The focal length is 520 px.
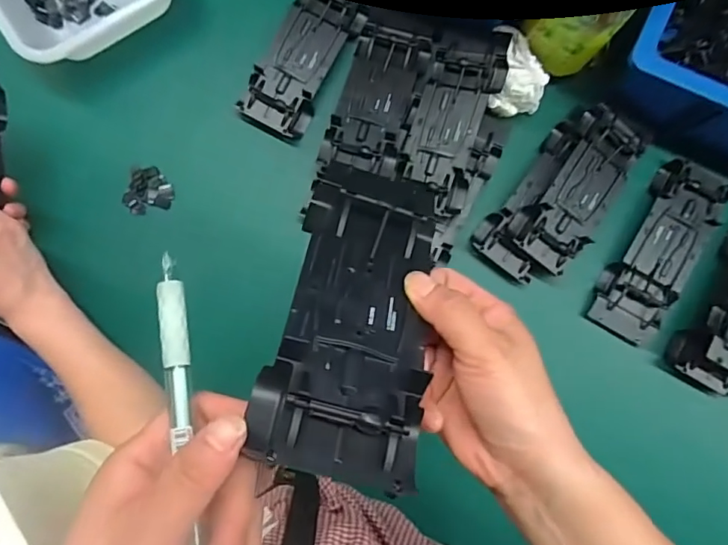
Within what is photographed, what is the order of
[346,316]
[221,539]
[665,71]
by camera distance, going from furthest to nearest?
[665,71] > [346,316] > [221,539]

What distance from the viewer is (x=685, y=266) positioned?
1.772 ft

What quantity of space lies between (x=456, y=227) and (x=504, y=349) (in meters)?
0.316

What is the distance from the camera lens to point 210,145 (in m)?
0.560

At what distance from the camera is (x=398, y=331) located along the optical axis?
256 mm

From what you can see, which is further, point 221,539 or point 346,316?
point 346,316

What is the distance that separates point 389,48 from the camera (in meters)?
0.540

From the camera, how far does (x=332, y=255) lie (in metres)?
0.274

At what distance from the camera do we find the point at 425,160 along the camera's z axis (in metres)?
0.530

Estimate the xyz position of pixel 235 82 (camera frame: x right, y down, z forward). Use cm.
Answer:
(-13.8, -20.4, 55.6)

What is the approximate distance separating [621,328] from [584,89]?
0.843 feet

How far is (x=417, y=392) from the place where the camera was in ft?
0.778

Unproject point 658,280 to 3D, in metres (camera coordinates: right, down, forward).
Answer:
(0.308, 0.008, 0.543)

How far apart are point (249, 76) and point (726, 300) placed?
1.796 feet

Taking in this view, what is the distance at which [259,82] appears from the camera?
0.547 m

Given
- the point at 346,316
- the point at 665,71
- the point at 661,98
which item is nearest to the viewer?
the point at 346,316

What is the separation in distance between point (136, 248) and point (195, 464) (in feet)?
1.323

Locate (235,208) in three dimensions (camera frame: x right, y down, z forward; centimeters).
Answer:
(-14.0, -7.0, 56.3)

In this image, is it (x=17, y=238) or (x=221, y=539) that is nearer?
(x=221, y=539)

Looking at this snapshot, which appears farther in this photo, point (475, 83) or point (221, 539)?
point (475, 83)

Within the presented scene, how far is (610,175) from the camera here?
1.756ft

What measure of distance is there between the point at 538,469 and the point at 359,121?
387mm

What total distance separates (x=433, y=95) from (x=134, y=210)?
33.8 cm
